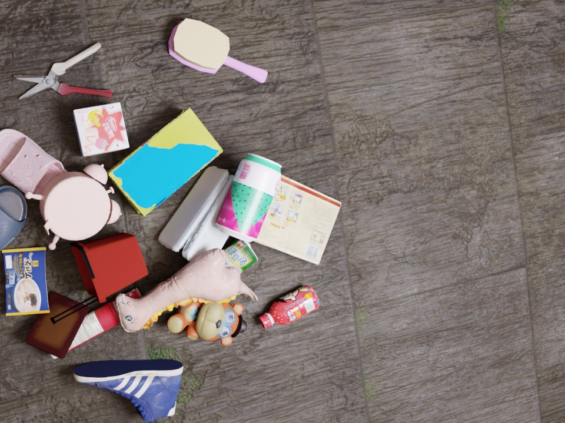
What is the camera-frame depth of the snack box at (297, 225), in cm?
119.1
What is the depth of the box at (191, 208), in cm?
115.2
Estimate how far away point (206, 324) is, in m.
1.126
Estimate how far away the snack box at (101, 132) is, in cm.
109.0
